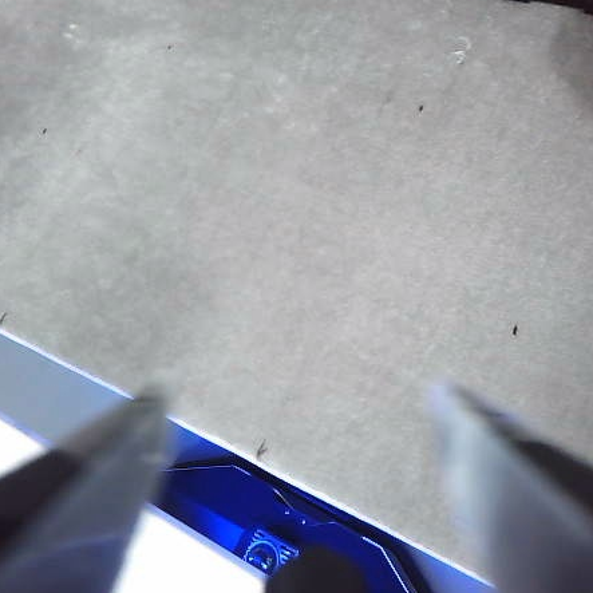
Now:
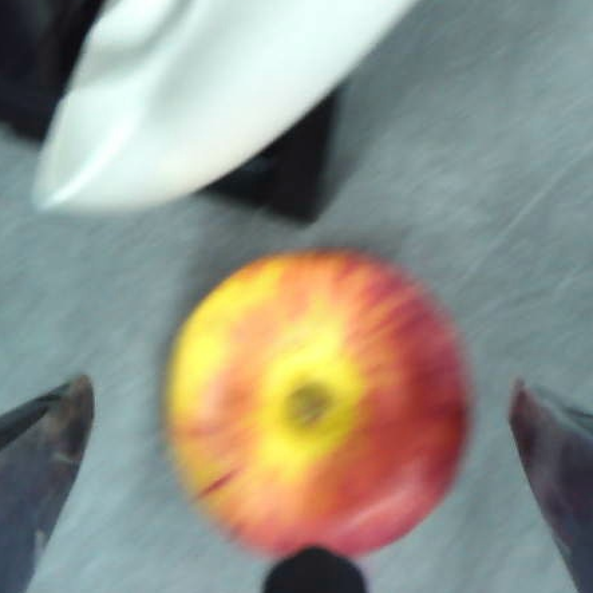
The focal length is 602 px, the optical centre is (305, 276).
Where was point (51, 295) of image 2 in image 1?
[524, 61]
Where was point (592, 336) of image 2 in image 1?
out of view
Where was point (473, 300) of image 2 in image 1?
out of view
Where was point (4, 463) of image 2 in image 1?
on the gripper
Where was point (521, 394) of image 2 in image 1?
on the gripper
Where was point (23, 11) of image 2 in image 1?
out of view
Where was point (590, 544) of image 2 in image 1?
on the gripper
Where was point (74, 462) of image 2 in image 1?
on the gripper
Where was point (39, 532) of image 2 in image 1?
on the gripper
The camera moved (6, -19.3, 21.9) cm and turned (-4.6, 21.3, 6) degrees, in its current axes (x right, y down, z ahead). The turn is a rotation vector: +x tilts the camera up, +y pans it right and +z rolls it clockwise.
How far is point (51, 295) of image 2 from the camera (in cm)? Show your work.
Same point in image 1: (524, 61)
Lens distortion: small
Without the rotation = (524, 61) rotated by (4.6, -21.3, -6) degrees = (269, 8)
Shift in y = 8 − 295 = -287 px
Pixels from centre = 8 − 276 = -268 px
Depth = (focal length × move down − pixels from centre × move ahead) / shift = (602 × (-19.3) − (-268) × 21.9) / (-287) = (-11618.6 − (-5869.2)) / (-287) = -5749.4 / (-287) = 20.0 cm
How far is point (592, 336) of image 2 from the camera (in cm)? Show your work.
Same point in image 1: out of view, so can't triangulate
Depth by eye ≈ 20.7 cm
